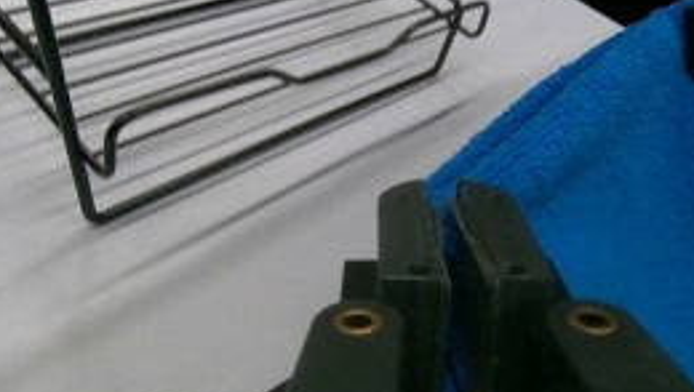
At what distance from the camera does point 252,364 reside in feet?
0.611

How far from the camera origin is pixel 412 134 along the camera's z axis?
282 millimetres

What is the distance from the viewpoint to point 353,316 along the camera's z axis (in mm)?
72

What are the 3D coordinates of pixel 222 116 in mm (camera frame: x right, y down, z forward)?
(-55, -36, 265)

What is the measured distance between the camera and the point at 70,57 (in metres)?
0.273

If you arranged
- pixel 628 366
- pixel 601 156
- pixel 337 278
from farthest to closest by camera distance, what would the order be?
pixel 337 278
pixel 601 156
pixel 628 366

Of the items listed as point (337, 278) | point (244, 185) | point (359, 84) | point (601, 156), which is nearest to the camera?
point (601, 156)

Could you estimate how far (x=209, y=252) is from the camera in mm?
213

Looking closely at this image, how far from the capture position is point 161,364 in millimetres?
181

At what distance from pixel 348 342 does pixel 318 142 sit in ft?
0.665

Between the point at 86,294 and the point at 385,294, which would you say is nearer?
the point at 385,294

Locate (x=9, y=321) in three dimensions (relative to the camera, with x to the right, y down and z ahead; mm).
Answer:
(-103, 38, 183)

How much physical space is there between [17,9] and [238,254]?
0.591ft

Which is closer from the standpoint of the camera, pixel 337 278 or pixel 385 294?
pixel 385 294

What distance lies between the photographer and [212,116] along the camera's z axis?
26.4cm

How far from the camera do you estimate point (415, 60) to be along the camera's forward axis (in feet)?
1.073

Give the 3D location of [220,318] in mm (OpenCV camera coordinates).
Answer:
(-42, 41, 196)

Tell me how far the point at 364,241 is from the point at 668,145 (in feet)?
0.373

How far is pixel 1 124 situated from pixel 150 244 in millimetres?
85

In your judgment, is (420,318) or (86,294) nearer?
(420,318)

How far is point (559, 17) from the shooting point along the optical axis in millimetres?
404

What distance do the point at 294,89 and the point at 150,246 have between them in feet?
0.374
